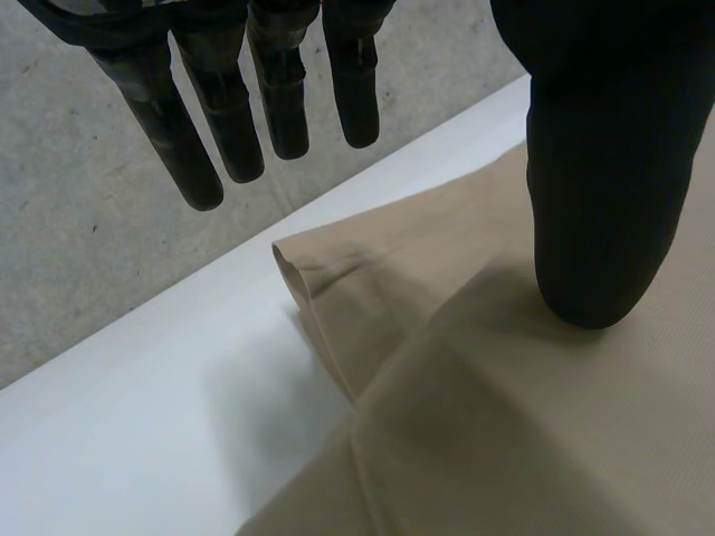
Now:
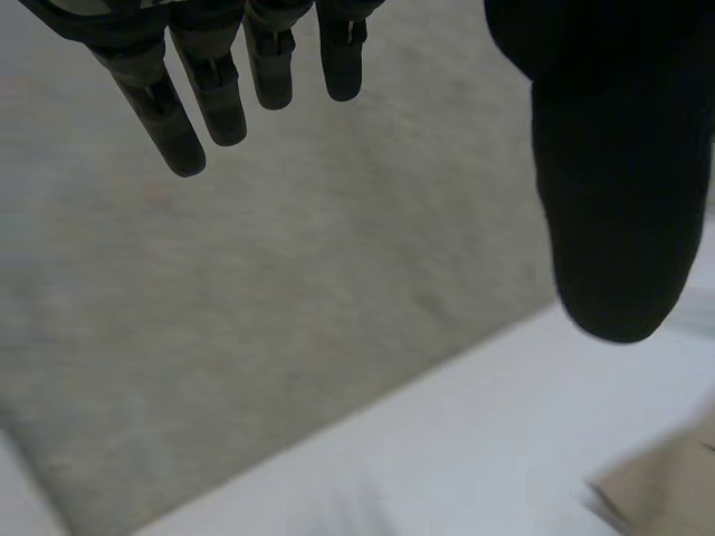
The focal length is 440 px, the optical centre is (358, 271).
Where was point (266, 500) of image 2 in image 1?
[65, 385]
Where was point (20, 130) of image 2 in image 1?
out of view
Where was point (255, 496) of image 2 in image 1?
[50, 385]
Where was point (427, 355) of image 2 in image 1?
[276, 198]
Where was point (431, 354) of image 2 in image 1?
[281, 196]
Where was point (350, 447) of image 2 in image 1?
[181, 306]
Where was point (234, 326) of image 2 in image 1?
out of view
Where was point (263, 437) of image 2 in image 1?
[61, 315]
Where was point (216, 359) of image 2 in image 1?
out of view
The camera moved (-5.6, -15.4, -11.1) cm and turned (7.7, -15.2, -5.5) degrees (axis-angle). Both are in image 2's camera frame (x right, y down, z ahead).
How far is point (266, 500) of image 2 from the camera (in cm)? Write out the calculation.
Match in image 1: (65, 385)
Lens distortion: small
Corrected for the turn = (65, 385) rotated by (-7.7, 15.2, 5.5) degrees = (193, 410)
Shift in y = 410 - 500 = -90 px
Pixels from centre = 410 - 271 = 139 px
Depth = (focal length * move down - pixels from centre * move ahead) / shift = (440 * (-15.4) - 139 * (-11.1)) / (-90) = (-6776 - (-1542.9)) / (-90) = -5233.1 / (-90) = 58.1 cm
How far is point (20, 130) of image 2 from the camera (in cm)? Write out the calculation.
Match in image 1: out of view, so can't triangulate
Estimated depth ≈ 54.1 cm
